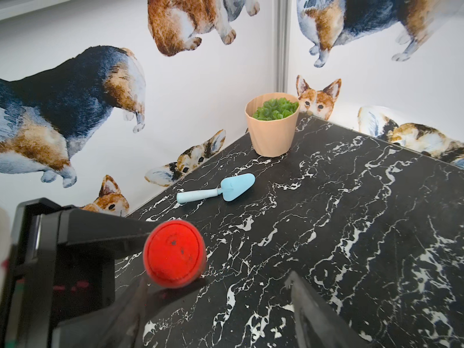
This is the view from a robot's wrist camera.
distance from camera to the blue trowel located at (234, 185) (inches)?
19.2
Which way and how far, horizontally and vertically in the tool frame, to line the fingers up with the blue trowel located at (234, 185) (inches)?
1.3 right, 5.9 down
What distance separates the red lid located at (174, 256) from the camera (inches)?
3.8
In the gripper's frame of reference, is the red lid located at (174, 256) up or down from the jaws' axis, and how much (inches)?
0.4 up
